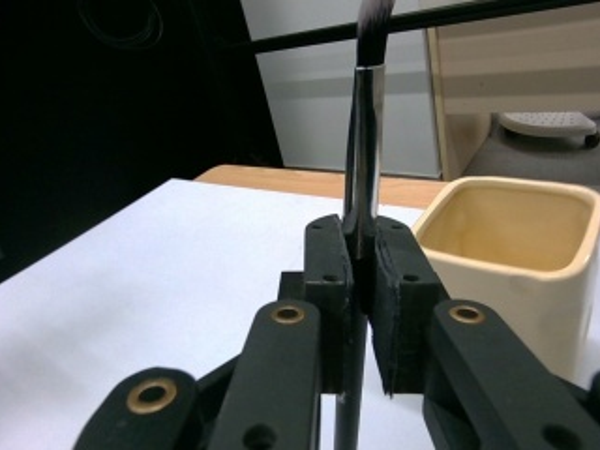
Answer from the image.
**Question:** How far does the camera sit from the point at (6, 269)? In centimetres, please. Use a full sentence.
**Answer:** The depth of the point at (6, 269) is 123.6 cm.

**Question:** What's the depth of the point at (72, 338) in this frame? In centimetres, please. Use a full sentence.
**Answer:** From the viewpoint of this photo, the point at (72, 338) is 39.5 cm away.

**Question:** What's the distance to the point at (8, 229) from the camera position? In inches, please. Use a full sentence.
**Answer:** Seen from the camera, the point at (8, 229) lies at a depth of 48.5 in.

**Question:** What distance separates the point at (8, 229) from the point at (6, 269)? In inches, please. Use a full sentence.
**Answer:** The 3D distance between the point at (8, 229) and the point at (6, 269) comes to 4.6 in.

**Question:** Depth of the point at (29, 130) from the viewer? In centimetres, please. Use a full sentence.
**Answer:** The point at (29, 130) sits 122.8 cm from the camera.

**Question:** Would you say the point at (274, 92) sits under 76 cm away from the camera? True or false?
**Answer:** false

